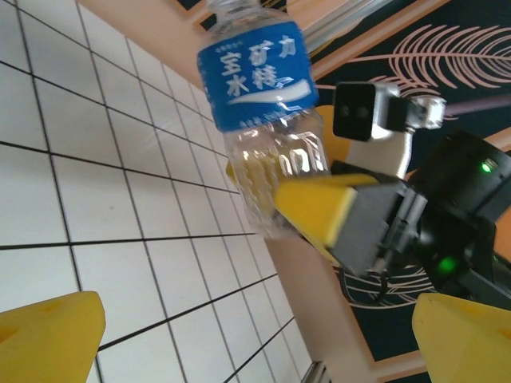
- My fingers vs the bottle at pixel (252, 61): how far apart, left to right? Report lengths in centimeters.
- 0.3 cm left
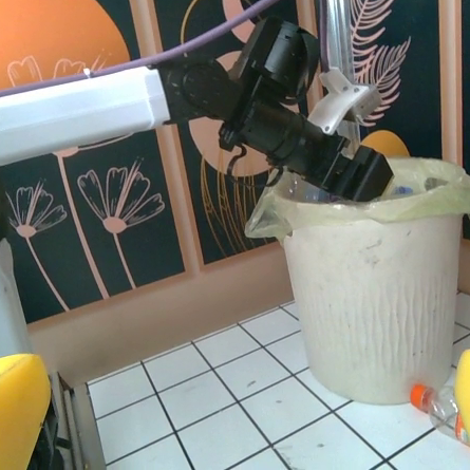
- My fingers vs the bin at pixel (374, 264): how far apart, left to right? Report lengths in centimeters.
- 15.4 cm right
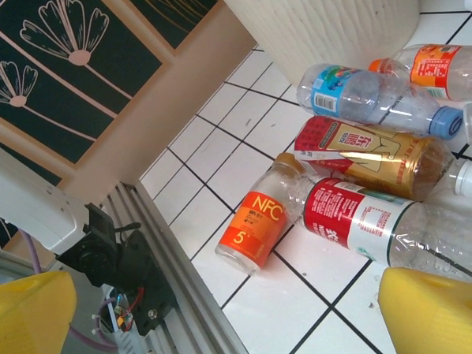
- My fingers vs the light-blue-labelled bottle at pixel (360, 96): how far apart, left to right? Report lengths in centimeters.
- 15.9 cm right
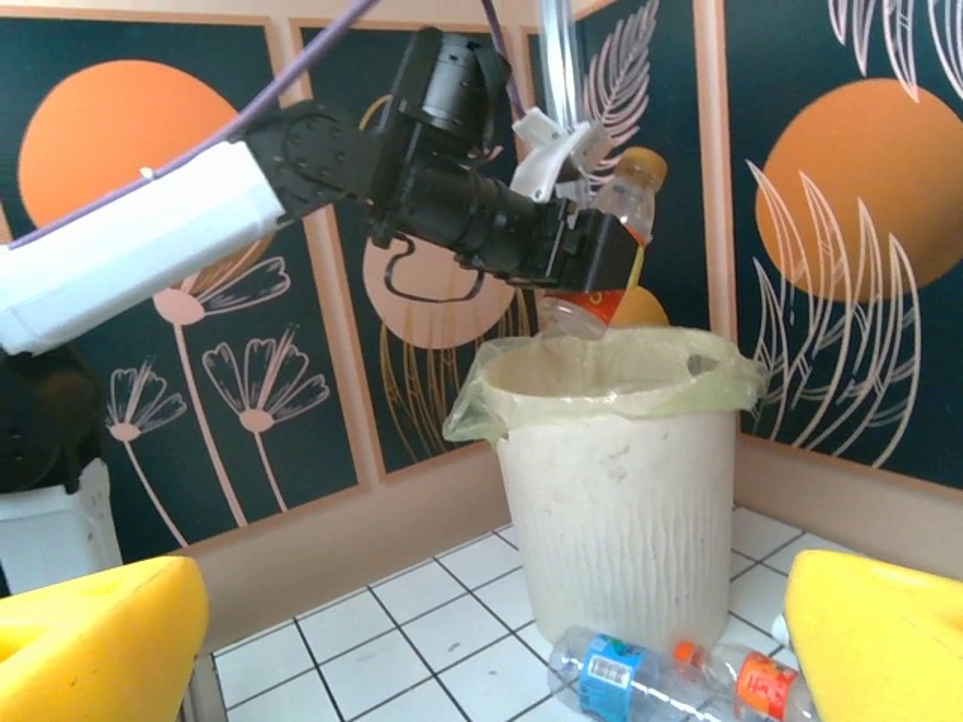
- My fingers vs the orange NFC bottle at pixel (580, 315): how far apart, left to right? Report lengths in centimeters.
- 7.2 cm right
